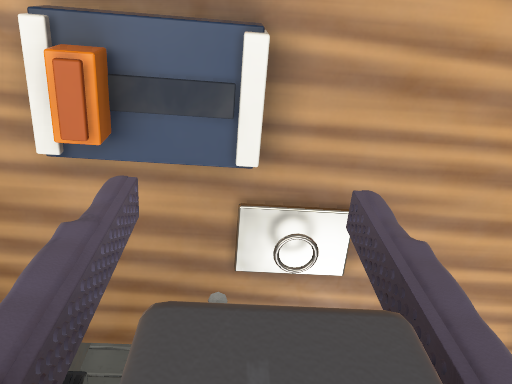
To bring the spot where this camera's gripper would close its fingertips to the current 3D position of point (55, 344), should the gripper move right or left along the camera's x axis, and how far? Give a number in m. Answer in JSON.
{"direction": "left", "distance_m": 0.038}

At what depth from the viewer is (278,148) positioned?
417 mm

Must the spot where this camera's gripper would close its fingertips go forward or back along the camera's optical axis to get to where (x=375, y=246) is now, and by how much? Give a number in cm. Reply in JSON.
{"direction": "back", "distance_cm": 3.1}

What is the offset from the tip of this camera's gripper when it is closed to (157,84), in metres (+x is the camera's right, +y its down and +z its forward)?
(-0.075, -0.091, 0.182)

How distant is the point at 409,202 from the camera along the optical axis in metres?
0.447

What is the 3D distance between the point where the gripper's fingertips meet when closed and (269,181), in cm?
26.4

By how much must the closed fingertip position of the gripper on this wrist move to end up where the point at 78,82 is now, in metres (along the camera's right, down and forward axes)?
(-0.123, -0.083, 0.143)

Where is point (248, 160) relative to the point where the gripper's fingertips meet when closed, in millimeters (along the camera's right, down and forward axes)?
(-2, -31, 207)

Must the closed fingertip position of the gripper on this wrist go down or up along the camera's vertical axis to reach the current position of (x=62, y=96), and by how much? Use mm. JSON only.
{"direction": "up", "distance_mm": 73}

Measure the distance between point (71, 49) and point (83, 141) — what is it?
0.222ft

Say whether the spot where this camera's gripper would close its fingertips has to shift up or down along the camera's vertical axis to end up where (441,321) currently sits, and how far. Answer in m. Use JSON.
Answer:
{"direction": "down", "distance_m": 0.025}

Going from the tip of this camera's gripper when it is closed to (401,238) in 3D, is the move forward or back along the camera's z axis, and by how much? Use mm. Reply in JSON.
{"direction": "back", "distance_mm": 36}

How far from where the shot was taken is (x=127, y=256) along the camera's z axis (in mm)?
462

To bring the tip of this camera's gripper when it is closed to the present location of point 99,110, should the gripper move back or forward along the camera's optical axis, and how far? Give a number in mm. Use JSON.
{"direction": "forward", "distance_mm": 162}

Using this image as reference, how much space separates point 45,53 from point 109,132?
7.7 centimetres

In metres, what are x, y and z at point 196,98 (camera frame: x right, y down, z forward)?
(-0.049, -0.076, 0.356)

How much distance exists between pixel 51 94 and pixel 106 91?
0.041 m

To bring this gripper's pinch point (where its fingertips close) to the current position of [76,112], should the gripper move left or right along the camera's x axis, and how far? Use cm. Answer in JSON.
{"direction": "left", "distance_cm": 12.8}

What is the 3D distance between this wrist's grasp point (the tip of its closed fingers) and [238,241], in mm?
286

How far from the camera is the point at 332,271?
0.470m
